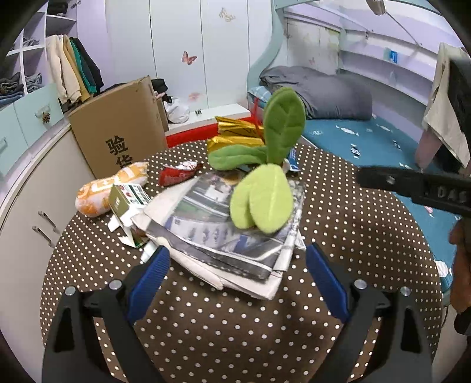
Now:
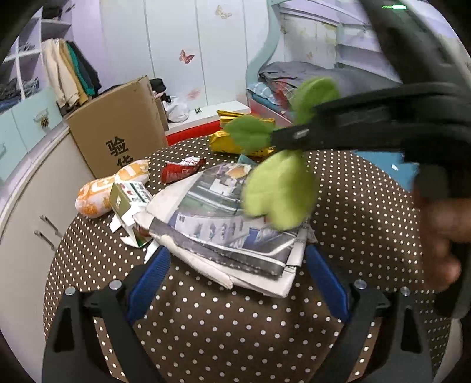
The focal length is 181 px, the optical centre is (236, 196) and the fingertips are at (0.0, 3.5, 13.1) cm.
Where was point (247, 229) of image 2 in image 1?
[238, 234]
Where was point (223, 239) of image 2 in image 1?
[216, 243]
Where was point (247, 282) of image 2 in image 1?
[236, 285]
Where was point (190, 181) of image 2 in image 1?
[187, 186]
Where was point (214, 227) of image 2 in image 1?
[207, 231]
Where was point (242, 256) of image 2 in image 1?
[232, 260]
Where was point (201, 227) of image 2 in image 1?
[195, 231]
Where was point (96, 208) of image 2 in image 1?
[96, 207]
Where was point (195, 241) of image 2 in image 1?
[189, 244]
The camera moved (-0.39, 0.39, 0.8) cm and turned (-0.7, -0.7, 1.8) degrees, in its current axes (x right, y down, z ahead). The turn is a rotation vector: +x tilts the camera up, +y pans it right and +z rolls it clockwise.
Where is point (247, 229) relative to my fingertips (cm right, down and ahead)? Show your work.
Same point in image 1: (238, 234)
Lens distortion: small
Corrected for the turn = (238, 234) rotated by (0.7, 0.7, -1.8) degrees = (241, 232)
Disparity in x = 241 − 247 = -6 px, too small to triangulate
Estimated depth ≈ 12.8 cm
Right of the camera = (x − centre x) × depth ÷ focal length = (247 − 236) × 12.8 ÷ 181 = 0.8 cm
Down from the camera = (y − centre y) × depth ÷ focal length = (229 − 196) × 12.8 ÷ 181 = 2.3 cm
Offset = (right, down, depth) − fingertips = (0.8, 2.3, 12.8) − (0.0, 3.5, 13.1) = (0.8, -1.2, -0.3) cm
Is that point where the fingertips would close? maybe
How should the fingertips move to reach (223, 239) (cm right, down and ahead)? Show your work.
Same point in image 1: (216, 243)
Lens distortion: small
Corrected for the turn = (216, 243) rotated by (0.7, 0.7, -1.8) degrees = (220, 241)
Disparity in x = 220 − 223 = -3 px, too small to triangulate
Estimated depth ≈ 13.1 cm
Right of the camera = (x − centre x) × depth ÷ focal length = (223 − 236) × 13.1 ÷ 181 = -0.9 cm
Down from the camera = (y − centre y) × depth ÷ focal length = (239 − 196) × 13.1 ÷ 181 = 3.1 cm
Offset = (right, down, depth) − fingertips = (-0.9, 3.1, 13.1) − (0.0, 3.5, 13.1) = (-0.9, -0.4, 0.0) cm
Is that point where the fingertips would close? yes
